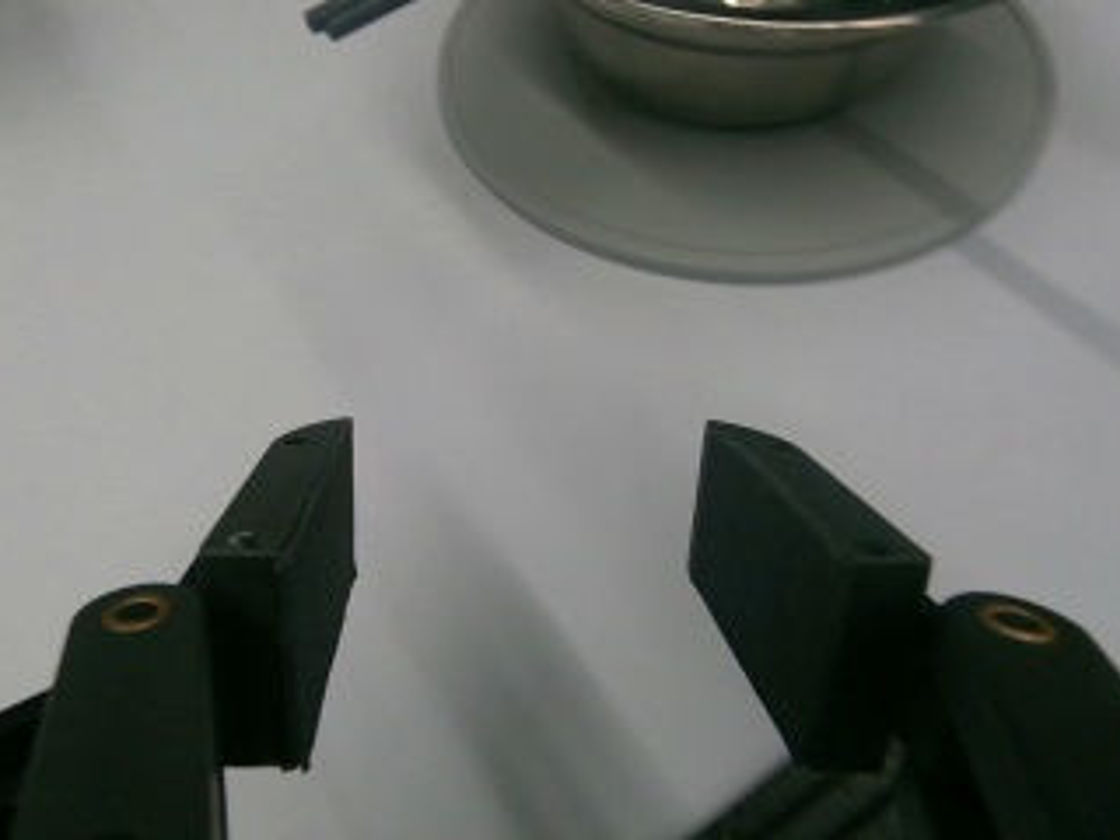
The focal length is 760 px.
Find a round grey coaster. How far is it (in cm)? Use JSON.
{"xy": [761, 194], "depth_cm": 18.0}
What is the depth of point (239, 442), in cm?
16.5
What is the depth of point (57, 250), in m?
0.199
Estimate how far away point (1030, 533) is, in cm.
13.9
